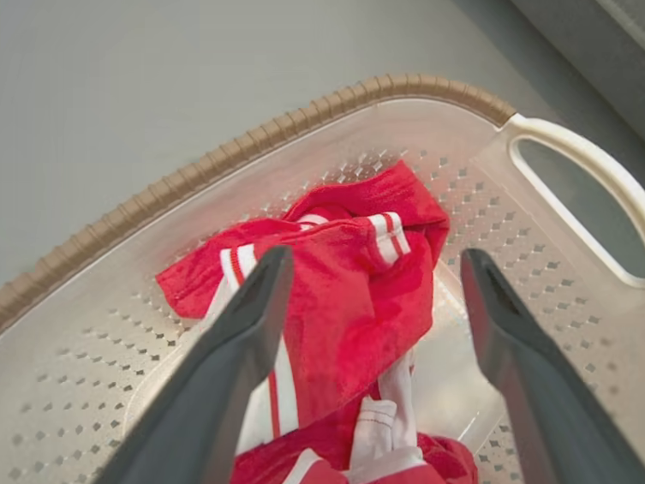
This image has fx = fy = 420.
The picture puts point (209, 116) at a depth of 0.374 metres.
Point (616, 140) has a depth from the camera of 0.404 metres.
Between point (246, 115) and point (504, 145), the one lying at greater depth is point (246, 115).
The vector from point (616, 140) to point (209, 116) has a length of 0.405 metres.
Comparing how far point (630, 59) and point (392, 22) are from the camera, the nearer is point (630, 59).
Point (268, 439) lies at roughly 0.220 metres from the camera.
Measured point to point, point (268, 439) and point (392, 22) are 0.405 metres apart.
